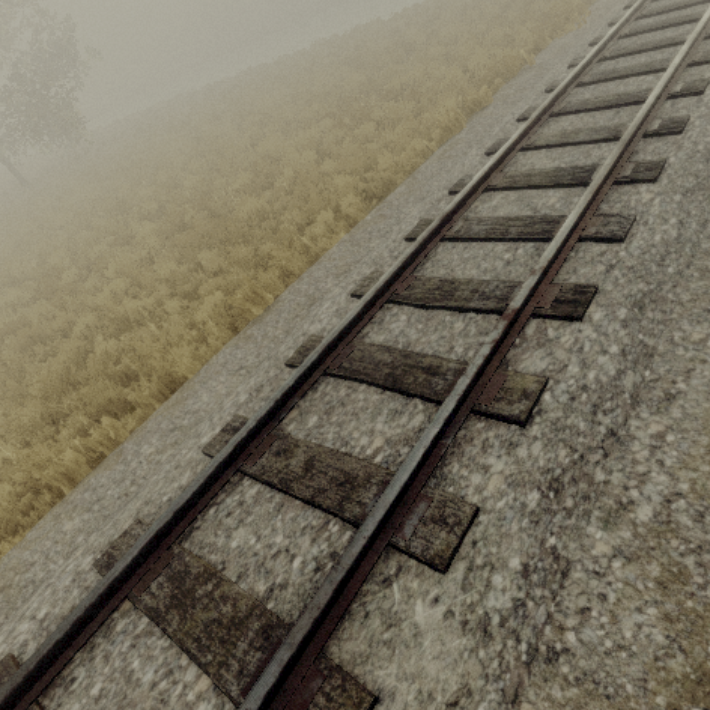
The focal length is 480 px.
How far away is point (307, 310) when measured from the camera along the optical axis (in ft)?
19.9

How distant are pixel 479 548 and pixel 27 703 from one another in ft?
10.00

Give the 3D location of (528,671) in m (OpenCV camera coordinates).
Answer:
(0.90, 1.64, 2.46)

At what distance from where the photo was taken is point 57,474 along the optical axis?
5272 millimetres

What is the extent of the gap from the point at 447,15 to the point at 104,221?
669 inches

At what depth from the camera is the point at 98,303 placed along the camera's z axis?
8836 millimetres

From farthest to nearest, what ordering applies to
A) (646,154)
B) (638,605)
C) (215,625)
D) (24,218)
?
(24,218)
(646,154)
(215,625)
(638,605)

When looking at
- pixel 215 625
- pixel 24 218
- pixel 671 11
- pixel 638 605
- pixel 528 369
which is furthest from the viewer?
pixel 24 218

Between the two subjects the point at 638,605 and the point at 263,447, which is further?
the point at 263,447

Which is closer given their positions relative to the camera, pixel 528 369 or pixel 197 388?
pixel 528 369

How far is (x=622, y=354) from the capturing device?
3792 millimetres

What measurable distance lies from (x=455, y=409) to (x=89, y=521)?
3537mm

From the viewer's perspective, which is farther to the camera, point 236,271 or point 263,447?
point 236,271

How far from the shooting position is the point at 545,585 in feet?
8.94

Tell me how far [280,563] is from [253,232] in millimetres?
7181

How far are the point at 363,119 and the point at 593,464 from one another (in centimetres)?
1183

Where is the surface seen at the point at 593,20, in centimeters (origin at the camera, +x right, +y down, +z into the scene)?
(576, -811, 1231)

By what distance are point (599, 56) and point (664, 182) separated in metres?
5.37

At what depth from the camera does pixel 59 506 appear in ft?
15.8

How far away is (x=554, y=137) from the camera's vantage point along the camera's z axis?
7.12m

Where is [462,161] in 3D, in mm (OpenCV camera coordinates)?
(1710, -3094, 7971)

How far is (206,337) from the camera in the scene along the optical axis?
739 centimetres

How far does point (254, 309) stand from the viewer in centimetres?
648
